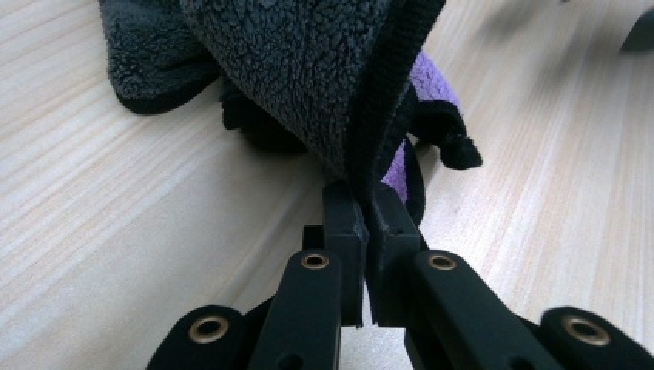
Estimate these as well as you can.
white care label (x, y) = Not in frame
real distance the cloth at 295,70 to the spot at 150,57 = 8.6 cm
